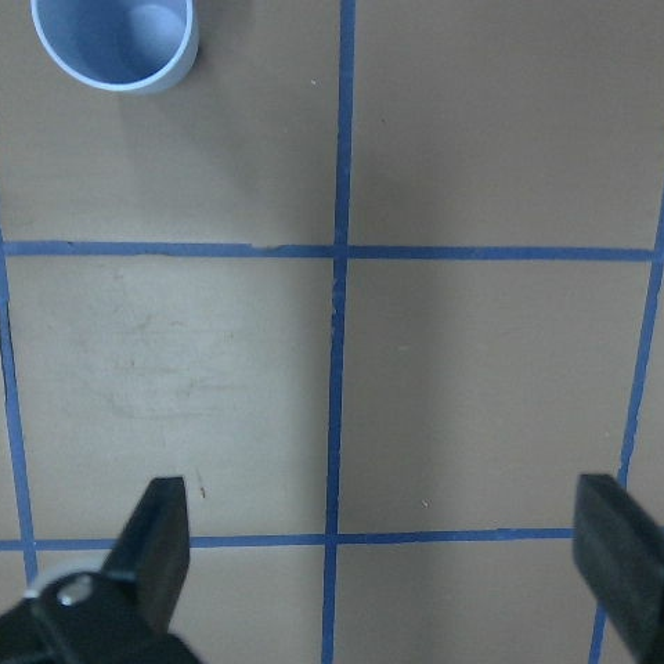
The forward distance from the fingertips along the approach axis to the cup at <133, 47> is 29.5 centimetres.
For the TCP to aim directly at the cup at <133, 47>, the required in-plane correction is 14.8 centimetres left and 16.4 centimetres up.
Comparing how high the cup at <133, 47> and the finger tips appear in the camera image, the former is higher.
